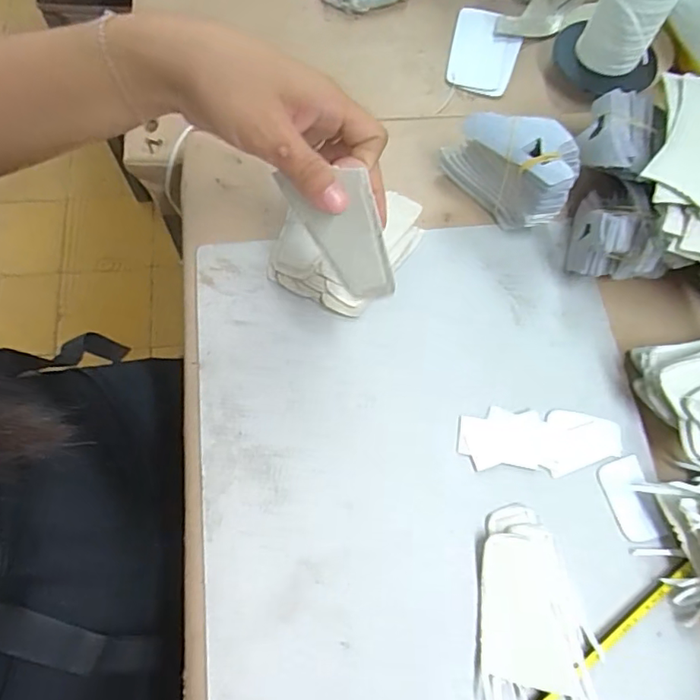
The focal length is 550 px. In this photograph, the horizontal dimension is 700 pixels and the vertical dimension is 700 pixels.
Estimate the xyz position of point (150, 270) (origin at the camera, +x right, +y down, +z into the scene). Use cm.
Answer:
(-46.1, -18.5, 126.0)

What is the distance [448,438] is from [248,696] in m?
0.196

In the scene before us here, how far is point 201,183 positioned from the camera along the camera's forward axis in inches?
16.91

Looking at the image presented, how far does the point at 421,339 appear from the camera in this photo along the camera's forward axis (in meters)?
0.398

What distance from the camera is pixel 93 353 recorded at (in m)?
0.561

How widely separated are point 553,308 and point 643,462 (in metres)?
0.124

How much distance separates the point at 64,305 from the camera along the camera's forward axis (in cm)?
121.4

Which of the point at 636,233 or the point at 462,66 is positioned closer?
the point at 636,233

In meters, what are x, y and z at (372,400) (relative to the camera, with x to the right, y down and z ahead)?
(0.015, 0.035, 0.382)

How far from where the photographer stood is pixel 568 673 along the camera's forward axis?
326 mm

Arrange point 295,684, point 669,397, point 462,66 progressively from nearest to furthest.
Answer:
point 295,684, point 669,397, point 462,66

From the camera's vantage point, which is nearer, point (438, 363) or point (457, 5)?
point (438, 363)

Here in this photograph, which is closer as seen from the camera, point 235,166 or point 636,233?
point 636,233

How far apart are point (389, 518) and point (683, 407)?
20.2cm

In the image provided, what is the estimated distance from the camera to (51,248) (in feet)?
4.054

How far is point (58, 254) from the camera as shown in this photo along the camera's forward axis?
48.68 inches

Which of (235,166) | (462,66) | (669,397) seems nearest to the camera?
(669,397)

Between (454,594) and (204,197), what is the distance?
337 mm

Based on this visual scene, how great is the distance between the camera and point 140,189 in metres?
1.260

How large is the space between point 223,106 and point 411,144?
22.4 cm

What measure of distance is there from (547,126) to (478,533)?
0.918 feet

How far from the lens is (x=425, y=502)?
35.9cm

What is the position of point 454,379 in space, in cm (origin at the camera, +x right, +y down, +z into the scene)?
(7.4, 2.1, 38.9)
